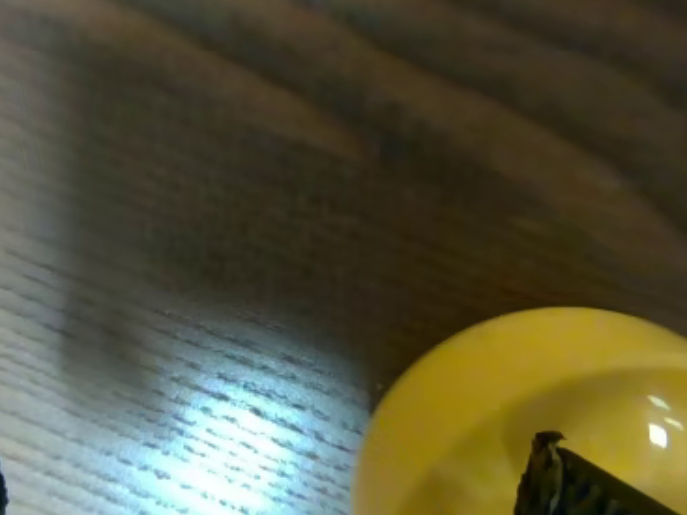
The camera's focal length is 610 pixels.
How far is the yellow plastic measuring scoop from the end of the gripper fingers?
A. 7.1 cm
B. 3.4 cm
Answer:
A. 7.1 cm
